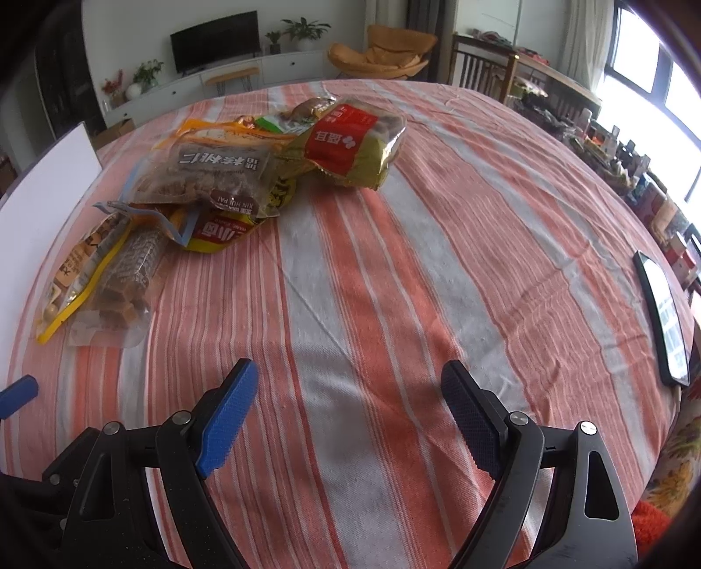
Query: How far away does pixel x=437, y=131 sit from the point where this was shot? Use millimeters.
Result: 282
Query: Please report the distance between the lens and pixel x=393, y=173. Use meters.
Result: 0.215
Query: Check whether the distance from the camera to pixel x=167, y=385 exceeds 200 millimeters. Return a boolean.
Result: False
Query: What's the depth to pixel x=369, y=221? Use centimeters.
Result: 17.9
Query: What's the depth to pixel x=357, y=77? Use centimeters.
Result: 137.9
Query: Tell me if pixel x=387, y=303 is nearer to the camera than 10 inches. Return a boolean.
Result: True
